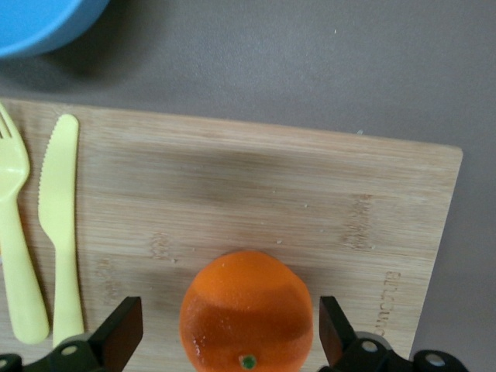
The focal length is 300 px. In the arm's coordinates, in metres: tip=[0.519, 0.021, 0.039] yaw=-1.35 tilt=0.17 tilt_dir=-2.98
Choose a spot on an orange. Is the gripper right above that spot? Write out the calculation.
Orange: at (245, 317)
Going straight down, the gripper lands at: (231, 302)
Gap right in the picture ≈ 0.008 m
Gap up in the picture ≈ 0.005 m (measured parallel to the ground, though from here the point appears below the landing spot)
Picture right, in the arm's axes = (cos(yaw), sin(yaw)) = (cos(-1.35), sin(-1.35)) = (0.219, -0.976)
Picture up, in the arm's axes = (-sin(yaw), cos(yaw)) = (0.976, 0.219)
Move = gap right × picture right + gap up × picture up = 0.008 × (0.219, -0.976) + 0.005 × (0.976, 0.219) = (0.007, -0.007) m
Goal = tip + move = (0.519, 0.021) + (0.007, -0.007) = (0.526, 0.014) m
Distance to move = √(0.007² + (-0.007)²) = 0.010 m
Lined up (within 0.02 m)? 0.010 < 0.02, so yes
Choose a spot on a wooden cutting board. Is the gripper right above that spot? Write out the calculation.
Wooden cutting board: at (178, 191)
Going straight down, the gripper lands at: (231, 302)
Gap right in the picture ≈ -0.033 m
Gap up in the picture ≈ 0.055 m
Picture right, in the arm's axes = (cos(yaw), sin(yaw)) = (cos(-1.35), sin(-1.35)) = (0.219, -0.976)
Picture up, in the arm's axes = (-sin(yaw), cos(yaw)) = (0.976, 0.219)
Move = gap right × picture right + gap up × picture up = -0.033 × (0.219, -0.976) + 0.055 × (0.976, 0.219) = (0.046, 0.044) m
Goal = tip + move = (0.519, 0.021) + (0.046, 0.044) = (0.565, 0.065) m
Distance to move = √(0.046² + 0.044²) = 0.064 m
Lined up (within 0.02 m)? 0.064 ≥ 0.02, so no
